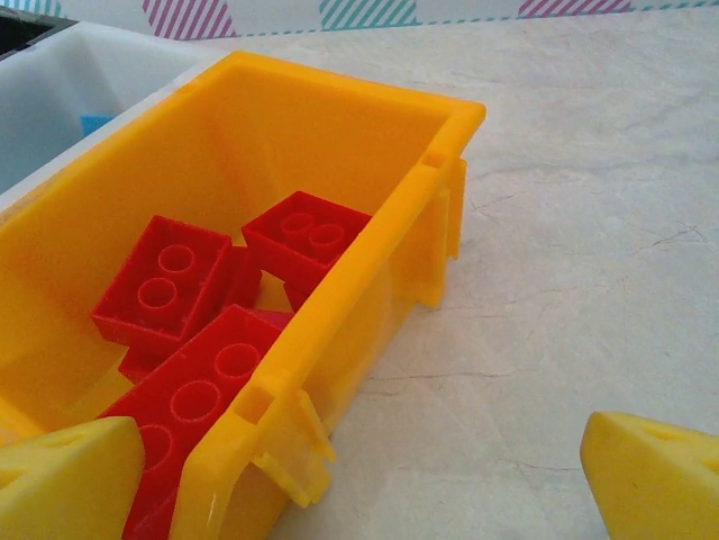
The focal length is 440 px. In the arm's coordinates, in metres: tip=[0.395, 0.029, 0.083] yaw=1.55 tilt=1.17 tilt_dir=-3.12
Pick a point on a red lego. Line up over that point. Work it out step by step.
Red lego: pixel (169, 291)
Going straight down, the gripper lands at: (383, 515)
Gap right in the image: about -0.072 m
Gap up in the image: about 0.065 m
Image right, in the arm's axes = (cos(yaw), sin(yaw)) = (cos(1.55), sin(1.55)) = (0.021, 1.000)
Image up, in the arm's axes = (-sin(yaw), cos(yaw)) = (-1.000, 0.021)
Move = gap right * image right + gap up * image up = -0.072 * (0.021, 1.000) + 0.065 * (-1.000, 0.021) = (-0.067, -0.071) m
New position = tip + move = (0.395, 0.029) + (-0.067, -0.071) = (0.328, -0.042) m
Length of the move = sqrt((-0.067)^2 + (-0.071)^2) = 0.098 m
Lined up already (within 0.02 m)? 0.098 >= 0.02, so no
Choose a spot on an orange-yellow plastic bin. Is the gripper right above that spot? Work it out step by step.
Orange-yellow plastic bin: pixel (261, 129)
Going straight down, the gripper lands at: (383, 515)
Gap right in the image: about -0.047 m
Gap up in the image: about 0.150 m
Image right, in the arm's axes = (cos(yaw), sin(yaw)) = (cos(1.55), sin(1.55)) = (0.021, 1.000)
Image up, in the arm's axes = (-sin(yaw), cos(yaw)) = (-1.000, 0.021)
Move = gap right * image right + gap up * image up = -0.047 * (0.021, 1.000) + 0.150 * (-1.000, 0.021) = (-0.151, -0.044) m
New position = tip + move = (0.395, 0.029) + (-0.151, -0.044) = (0.244, -0.015) m
Length of the move = sqrt((-0.151)^2 + (-0.044)^2) = 0.157 m
Lined up (within 0.02 m)? 0.157 >= 0.02, so no
